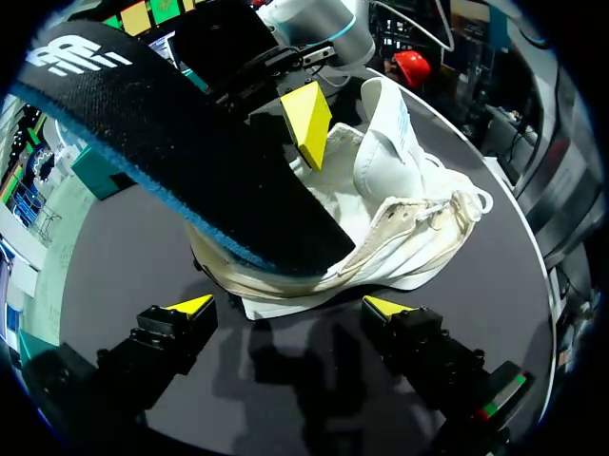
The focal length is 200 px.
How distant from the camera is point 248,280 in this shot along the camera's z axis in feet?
0.36

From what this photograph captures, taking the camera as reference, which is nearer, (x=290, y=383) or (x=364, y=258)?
(x=364, y=258)

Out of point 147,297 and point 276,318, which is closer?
point 276,318

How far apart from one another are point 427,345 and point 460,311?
16.1 cm

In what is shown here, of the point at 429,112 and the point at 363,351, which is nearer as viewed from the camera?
the point at 363,351

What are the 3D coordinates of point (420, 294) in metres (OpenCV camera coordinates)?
(0.124, 0.068, 0.167)

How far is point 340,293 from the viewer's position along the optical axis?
0.18 meters

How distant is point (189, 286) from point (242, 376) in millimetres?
116

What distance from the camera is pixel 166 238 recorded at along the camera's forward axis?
241 mm

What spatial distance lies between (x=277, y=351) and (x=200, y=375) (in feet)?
0.29

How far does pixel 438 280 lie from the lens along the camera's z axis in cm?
16.9

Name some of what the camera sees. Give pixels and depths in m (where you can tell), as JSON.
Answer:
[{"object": "sneaker", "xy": [409, 224], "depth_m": 0.109}, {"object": "insole", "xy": [180, 152]}]

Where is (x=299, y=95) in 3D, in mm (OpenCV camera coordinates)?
(1, -66, 86)

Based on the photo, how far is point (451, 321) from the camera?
0.468 ft

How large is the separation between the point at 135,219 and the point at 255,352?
0.30 meters

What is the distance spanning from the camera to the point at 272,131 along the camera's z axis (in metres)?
0.35

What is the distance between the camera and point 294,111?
0.08 metres

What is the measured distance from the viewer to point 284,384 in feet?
0.45
